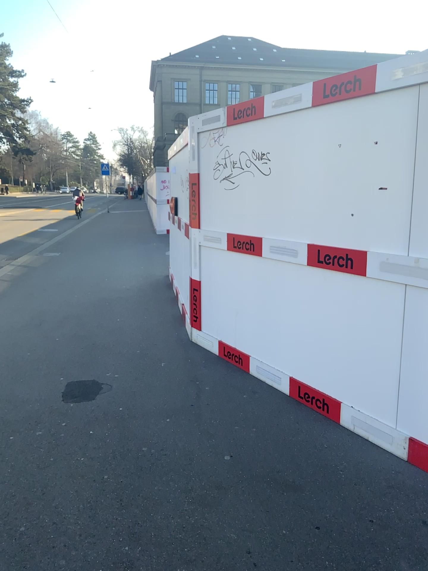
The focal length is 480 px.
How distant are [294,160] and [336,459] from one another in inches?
73.7

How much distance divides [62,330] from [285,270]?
8.34 feet

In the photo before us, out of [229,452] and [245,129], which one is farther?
[245,129]

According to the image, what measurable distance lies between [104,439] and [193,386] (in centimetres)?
97

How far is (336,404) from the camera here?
3.08 meters

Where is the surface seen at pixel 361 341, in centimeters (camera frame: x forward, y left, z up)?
(285, -88, -37)

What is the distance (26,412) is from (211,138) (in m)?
2.55

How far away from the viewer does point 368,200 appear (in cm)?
269

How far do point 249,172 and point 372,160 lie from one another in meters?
1.19

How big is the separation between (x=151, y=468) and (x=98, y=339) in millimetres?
2204

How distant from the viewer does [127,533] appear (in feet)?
6.93

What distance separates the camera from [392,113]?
2480mm

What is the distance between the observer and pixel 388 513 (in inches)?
87.0

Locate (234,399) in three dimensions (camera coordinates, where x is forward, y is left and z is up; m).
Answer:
(3.45, -0.15, -0.87)

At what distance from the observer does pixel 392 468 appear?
8.35 feet

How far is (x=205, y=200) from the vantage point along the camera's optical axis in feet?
13.9

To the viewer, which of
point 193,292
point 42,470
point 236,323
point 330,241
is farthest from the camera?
point 193,292

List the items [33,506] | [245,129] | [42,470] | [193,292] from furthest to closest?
[193,292], [245,129], [42,470], [33,506]

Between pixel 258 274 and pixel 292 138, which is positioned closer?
pixel 292 138

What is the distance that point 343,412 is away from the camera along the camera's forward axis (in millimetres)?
3037

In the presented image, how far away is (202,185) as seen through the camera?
13.8ft

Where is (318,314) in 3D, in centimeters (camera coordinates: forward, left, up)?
(316, -70, -23)

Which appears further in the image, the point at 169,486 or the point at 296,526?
the point at 169,486
